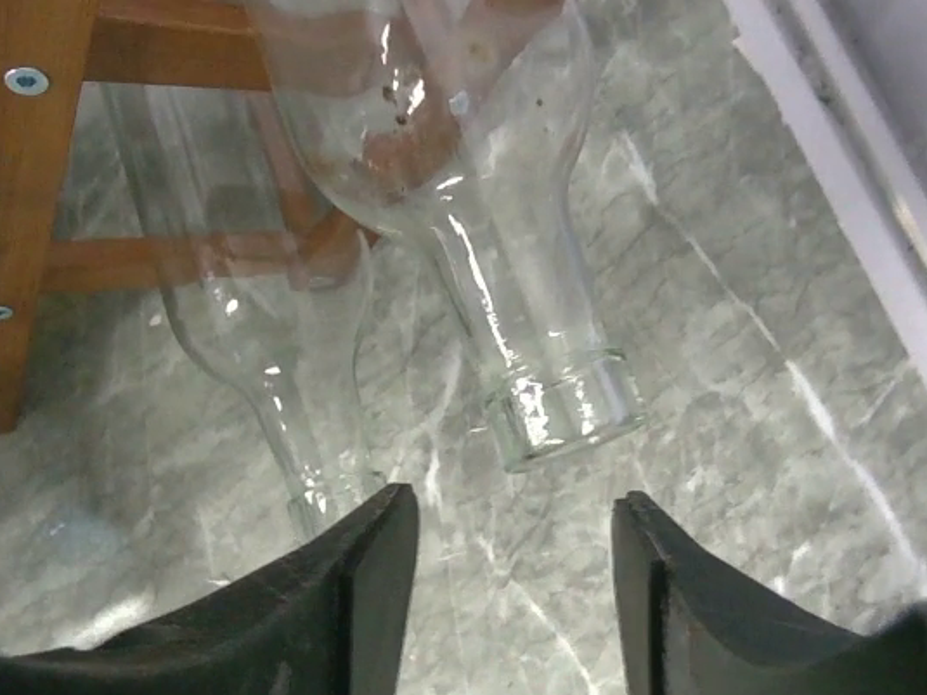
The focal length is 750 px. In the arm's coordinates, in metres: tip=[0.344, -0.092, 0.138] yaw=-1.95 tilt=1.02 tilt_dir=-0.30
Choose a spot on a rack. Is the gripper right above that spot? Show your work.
Rack: pixel (6, 189)
Where the gripper would land: (579, 514)
Offset right in the image ≈ -0.122 m
Offset up in the image ≈ 0.075 m
Image right, in the arm's axes = (cos(yaw), sin(yaw)) = (cos(-1.95), sin(-1.95)) = (-0.370, -0.929)
Image up, in the arm's axes = (-sin(yaw), cos(yaw)) = (0.929, -0.370)
Move = offset right × image right + offset up × image up = -0.122 × (-0.370, -0.929) + 0.075 × (0.929, -0.370) = (0.115, 0.086) m
New position = tip + move = (0.344, -0.092) + (0.115, 0.086) = (0.459, -0.006) m
Distance to move = √(0.115² + 0.086²) = 0.144 m
Lined up (within 0.02 m)? 0.144 ≥ 0.02, so no
